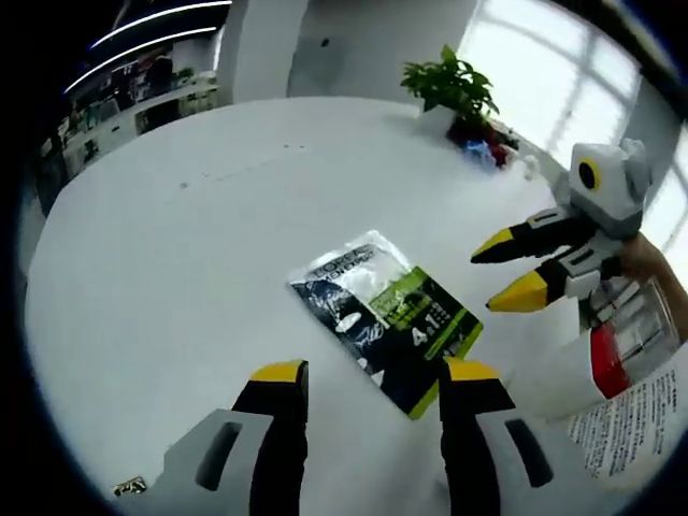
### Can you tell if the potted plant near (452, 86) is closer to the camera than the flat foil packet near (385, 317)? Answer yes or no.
No.

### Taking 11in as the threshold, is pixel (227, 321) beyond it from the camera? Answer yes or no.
No.

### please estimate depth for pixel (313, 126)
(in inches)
18.8

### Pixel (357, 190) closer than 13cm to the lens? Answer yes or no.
No.

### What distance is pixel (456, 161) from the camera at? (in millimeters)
553

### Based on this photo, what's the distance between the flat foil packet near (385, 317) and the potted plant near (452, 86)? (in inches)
30.3

